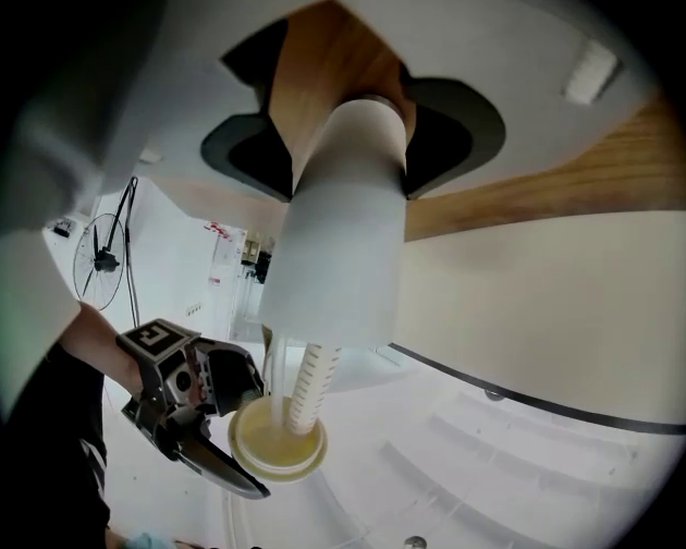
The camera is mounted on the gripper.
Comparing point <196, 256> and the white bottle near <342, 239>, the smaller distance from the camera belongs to the white bottle near <342, 239>.
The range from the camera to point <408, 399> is 2.6 m.
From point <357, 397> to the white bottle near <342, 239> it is 2.6 m.
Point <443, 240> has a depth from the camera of 0.3 m.
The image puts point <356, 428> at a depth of 2.0 m.
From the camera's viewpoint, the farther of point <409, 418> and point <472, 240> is point <409, 418>.
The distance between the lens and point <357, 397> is 2.0 m.
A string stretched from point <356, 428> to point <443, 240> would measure 3.0 m.
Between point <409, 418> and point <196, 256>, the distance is 4.6 m.
